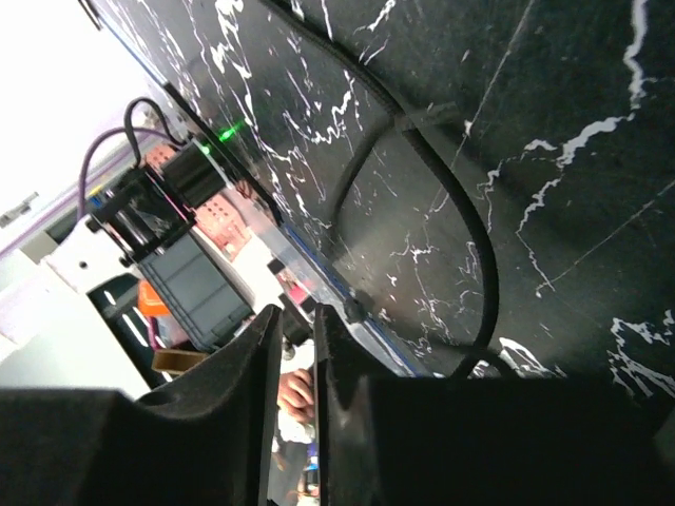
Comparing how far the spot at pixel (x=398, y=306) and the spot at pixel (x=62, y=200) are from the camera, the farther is the spot at pixel (x=62, y=200).
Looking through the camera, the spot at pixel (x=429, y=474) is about 1.6 inches away.
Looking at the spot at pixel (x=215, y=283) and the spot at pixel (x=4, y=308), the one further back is the spot at pixel (x=215, y=283).
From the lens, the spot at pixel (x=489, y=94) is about 3.9 inches away.
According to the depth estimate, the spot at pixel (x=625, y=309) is 4.4 inches from the camera.
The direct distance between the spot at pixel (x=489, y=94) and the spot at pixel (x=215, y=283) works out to 75.1 inches.
